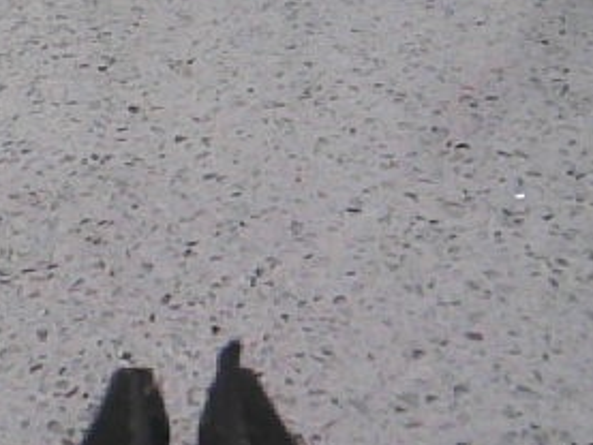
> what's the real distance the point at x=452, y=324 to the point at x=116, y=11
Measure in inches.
approximately 5.8 in
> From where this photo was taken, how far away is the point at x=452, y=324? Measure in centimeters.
approximately 19.4 cm
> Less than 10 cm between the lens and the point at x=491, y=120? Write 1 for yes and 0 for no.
0
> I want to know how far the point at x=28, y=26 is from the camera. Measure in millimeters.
approximately 285 mm
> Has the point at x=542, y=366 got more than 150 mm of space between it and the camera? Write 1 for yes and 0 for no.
1
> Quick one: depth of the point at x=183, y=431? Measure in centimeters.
approximately 17.5 cm
